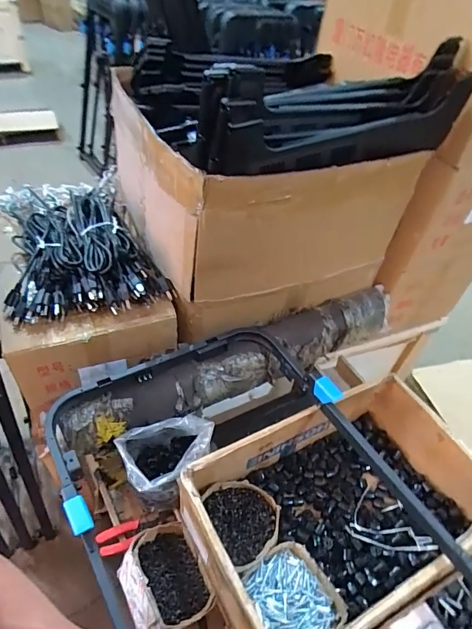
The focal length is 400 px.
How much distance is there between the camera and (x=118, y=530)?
748mm

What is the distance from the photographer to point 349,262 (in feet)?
3.129

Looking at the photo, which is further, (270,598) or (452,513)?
(452,513)

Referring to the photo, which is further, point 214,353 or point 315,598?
point 214,353

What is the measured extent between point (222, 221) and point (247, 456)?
43.8cm

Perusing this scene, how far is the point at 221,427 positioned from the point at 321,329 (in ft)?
1.198

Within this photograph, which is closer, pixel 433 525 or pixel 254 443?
pixel 433 525

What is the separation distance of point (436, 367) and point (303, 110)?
1.556 metres

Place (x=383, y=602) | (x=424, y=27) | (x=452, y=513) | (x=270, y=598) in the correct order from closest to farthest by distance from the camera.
(x=383, y=602)
(x=270, y=598)
(x=452, y=513)
(x=424, y=27)

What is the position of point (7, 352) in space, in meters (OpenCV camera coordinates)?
(-0.421, 0.076, 0.731)

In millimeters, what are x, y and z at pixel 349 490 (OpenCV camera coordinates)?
(249, 389, 839)

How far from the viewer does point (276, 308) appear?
0.950 m

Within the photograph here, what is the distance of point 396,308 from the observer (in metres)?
1.180

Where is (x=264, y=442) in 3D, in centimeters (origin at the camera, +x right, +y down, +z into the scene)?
(5.5, 25.4, 75.9)

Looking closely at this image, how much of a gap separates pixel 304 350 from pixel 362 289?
0.256 meters

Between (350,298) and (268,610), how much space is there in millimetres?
725

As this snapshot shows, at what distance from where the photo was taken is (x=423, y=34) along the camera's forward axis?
89.6cm

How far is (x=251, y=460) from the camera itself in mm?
796

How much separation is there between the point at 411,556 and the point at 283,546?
24.8cm

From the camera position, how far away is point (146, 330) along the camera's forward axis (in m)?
0.831

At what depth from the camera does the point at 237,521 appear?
0.716 metres

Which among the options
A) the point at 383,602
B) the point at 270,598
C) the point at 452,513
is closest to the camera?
the point at 383,602

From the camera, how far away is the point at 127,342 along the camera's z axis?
0.830 metres
